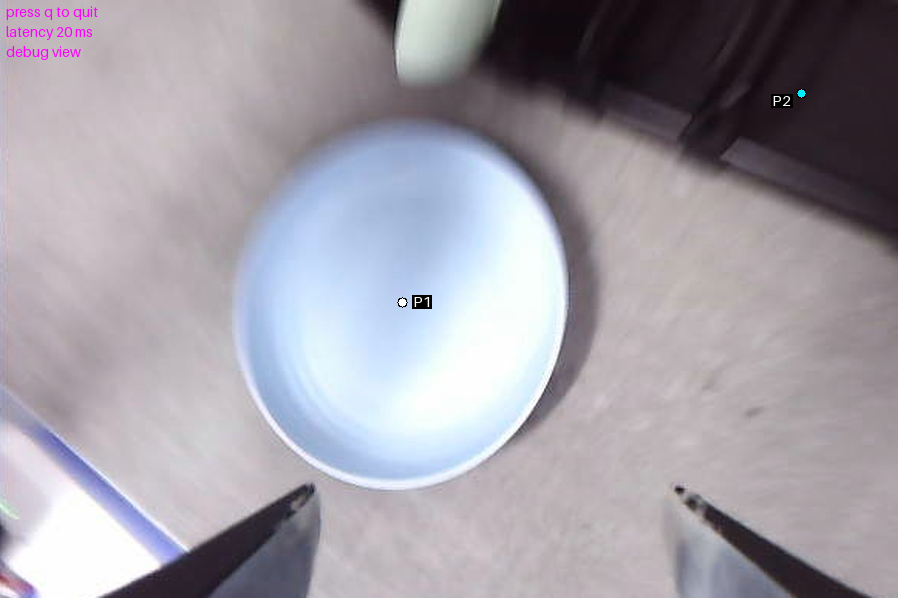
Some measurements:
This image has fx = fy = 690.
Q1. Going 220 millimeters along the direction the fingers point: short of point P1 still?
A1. yes

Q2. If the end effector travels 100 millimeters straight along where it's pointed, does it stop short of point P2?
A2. yes

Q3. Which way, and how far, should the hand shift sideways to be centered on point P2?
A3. Best guess: 145 millimeters to the right.

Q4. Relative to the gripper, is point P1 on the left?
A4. yes

